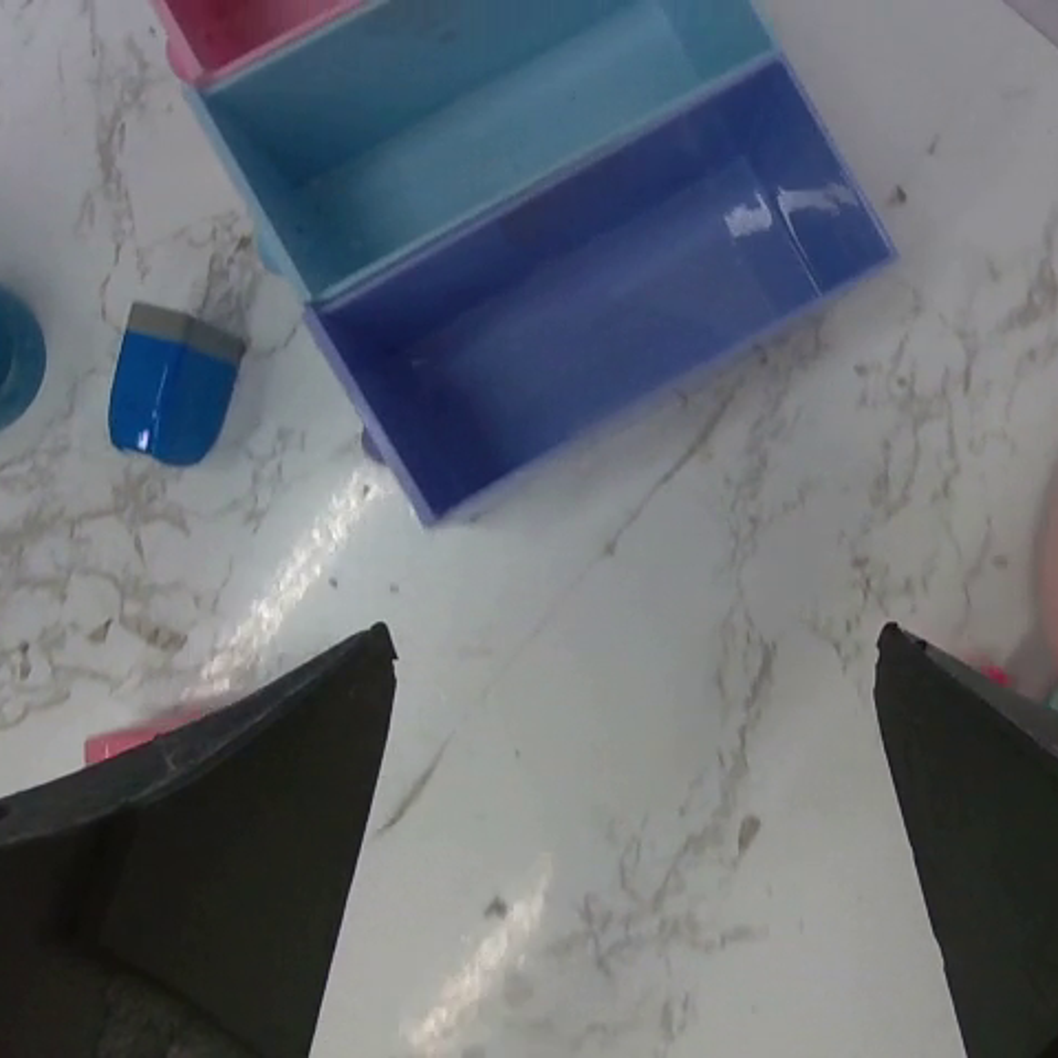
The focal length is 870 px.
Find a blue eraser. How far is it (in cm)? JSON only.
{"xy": [177, 364], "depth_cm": 28.7}
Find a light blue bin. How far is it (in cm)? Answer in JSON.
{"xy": [408, 120], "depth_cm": 32.5}
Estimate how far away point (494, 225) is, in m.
0.266
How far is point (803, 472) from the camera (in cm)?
33.4
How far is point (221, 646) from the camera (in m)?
0.327
